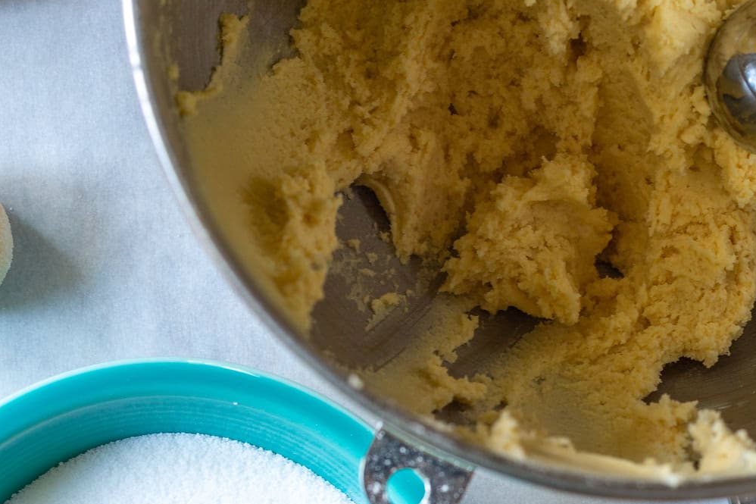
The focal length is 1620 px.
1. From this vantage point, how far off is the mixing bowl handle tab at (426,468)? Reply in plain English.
Maybe 310 mm.
